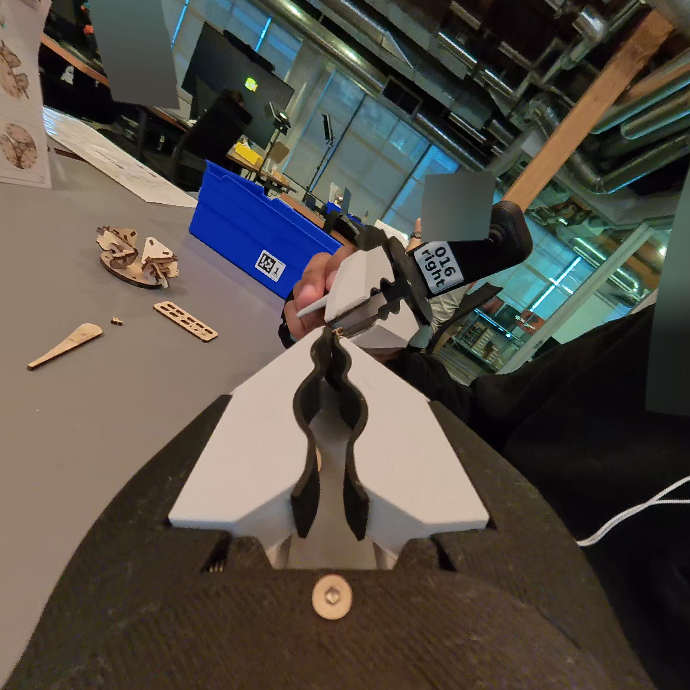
Query: Next: the surface at [505, 236] or the table at pixel [66, 422], which is closer to the camera?
Result: The table at pixel [66, 422], it seems.
Query: The surface at [616, 191] is further than the surface at [334, 576] by how much?
Result: About 3.636 metres further away.
Query: What is the range offset of the surface at [154, 368] behind the surface at [376, 364]?
Result: 0.118 metres, approximately.
Query: What is the depth value of the surface at [593, 95]?
Result: Around 2.433 metres.
Query: How far does the camera sit from the surface at [566, 31]?
Result: Approximately 3.148 metres.
